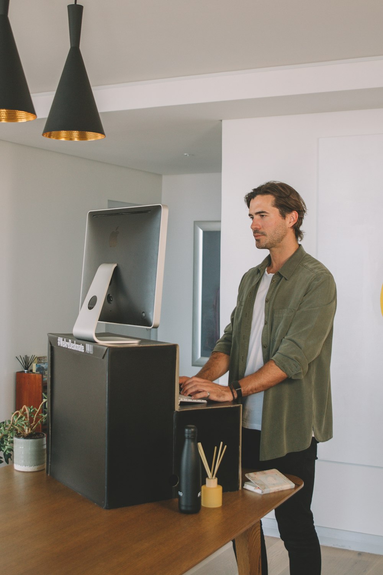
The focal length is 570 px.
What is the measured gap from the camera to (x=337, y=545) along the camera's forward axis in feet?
11.7

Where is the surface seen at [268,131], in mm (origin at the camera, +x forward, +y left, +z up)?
(3834, -515, 1044)

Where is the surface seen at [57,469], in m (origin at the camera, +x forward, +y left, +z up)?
(1.93, 0.45, -0.61)

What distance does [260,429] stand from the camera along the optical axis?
223 cm

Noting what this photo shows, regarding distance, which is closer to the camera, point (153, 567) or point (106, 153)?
point (153, 567)

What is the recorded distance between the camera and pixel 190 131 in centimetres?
429

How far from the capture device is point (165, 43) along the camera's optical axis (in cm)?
309

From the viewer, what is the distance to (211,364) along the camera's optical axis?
2.51m

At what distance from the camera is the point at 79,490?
1.79m

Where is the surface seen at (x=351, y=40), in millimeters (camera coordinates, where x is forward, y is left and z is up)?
(3006, -842, 1297)

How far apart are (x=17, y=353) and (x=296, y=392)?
3209mm

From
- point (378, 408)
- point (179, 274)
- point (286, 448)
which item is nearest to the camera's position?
point (286, 448)

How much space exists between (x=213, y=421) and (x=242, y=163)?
2.46 meters

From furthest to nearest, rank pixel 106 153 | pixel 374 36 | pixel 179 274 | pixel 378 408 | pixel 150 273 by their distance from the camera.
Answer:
pixel 179 274 > pixel 106 153 > pixel 378 408 > pixel 374 36 > pixel 150 273

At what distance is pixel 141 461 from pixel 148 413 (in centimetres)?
14

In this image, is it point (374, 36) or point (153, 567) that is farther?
point (374, 36)

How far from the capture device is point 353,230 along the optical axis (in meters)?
3.61

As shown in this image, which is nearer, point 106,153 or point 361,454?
point 361,454

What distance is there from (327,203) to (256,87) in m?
0.85

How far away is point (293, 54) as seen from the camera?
322 centimetres

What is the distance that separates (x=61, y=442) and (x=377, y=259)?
7.80 feet

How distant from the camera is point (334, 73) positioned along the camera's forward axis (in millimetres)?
3281

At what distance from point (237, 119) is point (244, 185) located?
0.46m
